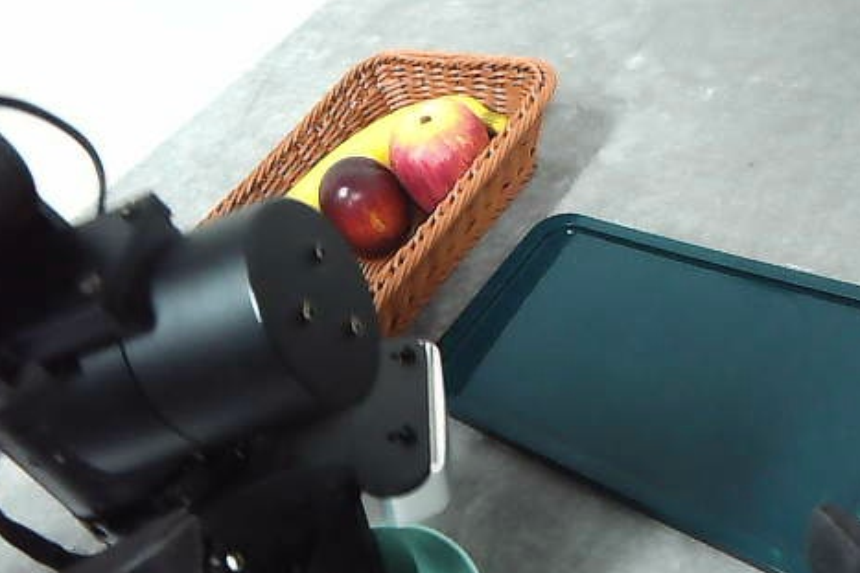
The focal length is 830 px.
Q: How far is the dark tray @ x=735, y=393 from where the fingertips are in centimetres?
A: 32.3 centimeters
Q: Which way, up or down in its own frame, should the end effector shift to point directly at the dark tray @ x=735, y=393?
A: down
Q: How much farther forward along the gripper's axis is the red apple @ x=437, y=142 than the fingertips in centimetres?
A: 44.2 centimeters
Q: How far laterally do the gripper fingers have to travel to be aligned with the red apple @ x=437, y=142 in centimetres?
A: left: 4.2 centimeters
